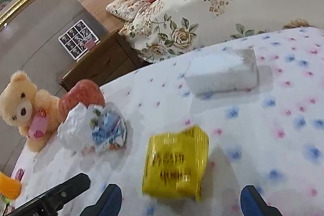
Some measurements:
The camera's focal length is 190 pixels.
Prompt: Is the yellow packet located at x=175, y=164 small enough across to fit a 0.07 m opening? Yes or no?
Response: yes

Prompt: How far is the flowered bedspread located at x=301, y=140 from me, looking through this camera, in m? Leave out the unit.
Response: 0.134

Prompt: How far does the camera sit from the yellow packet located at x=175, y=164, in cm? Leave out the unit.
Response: 13.3

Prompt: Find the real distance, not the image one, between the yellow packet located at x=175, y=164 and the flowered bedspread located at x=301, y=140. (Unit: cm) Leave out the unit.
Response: 10.1

